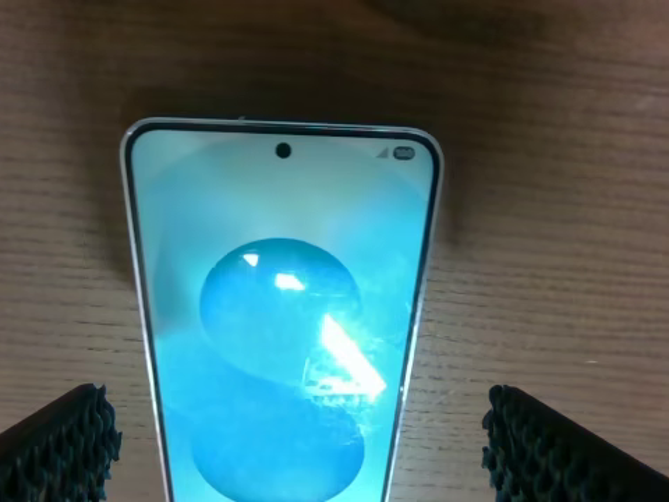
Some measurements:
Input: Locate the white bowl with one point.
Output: I can't spot any white bowl.
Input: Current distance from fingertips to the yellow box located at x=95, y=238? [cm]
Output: I can't see the yellow box here.
